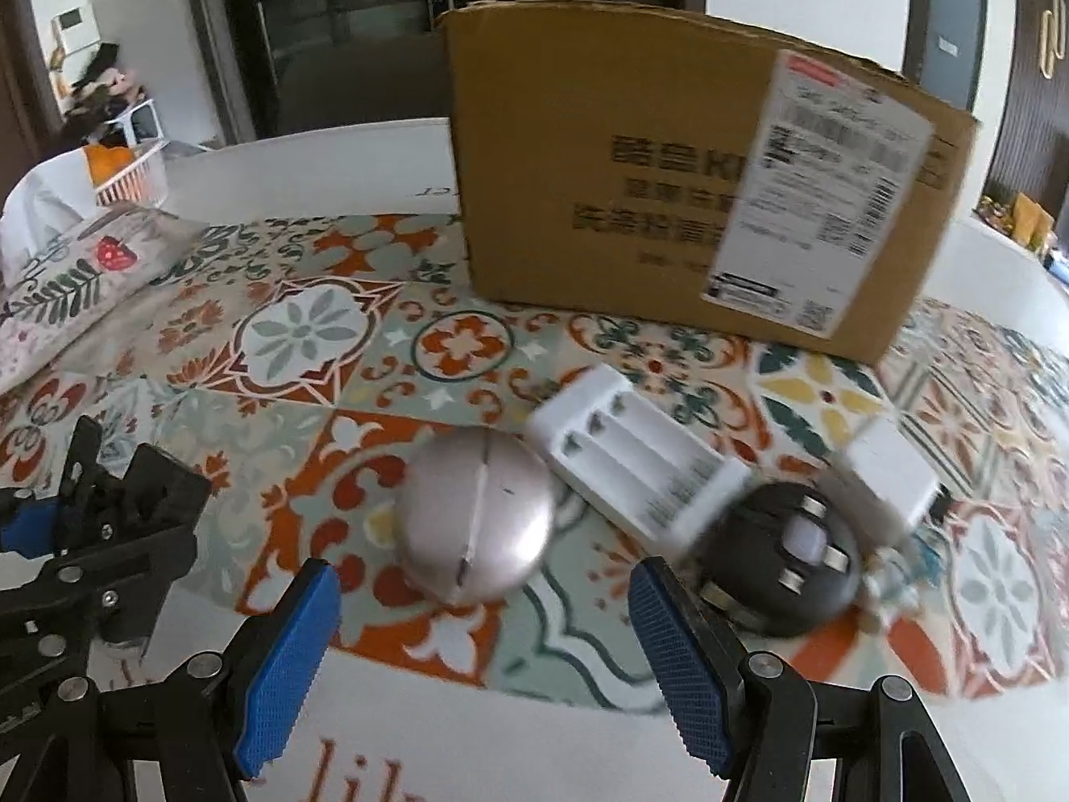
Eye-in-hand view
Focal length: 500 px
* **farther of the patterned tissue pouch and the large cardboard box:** the patterned tissue pouch
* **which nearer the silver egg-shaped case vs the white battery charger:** the silver egg-shaped case
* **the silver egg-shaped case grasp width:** 5.1 cm
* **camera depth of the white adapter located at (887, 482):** 13.6 cm
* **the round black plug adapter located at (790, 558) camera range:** 12.8 cm
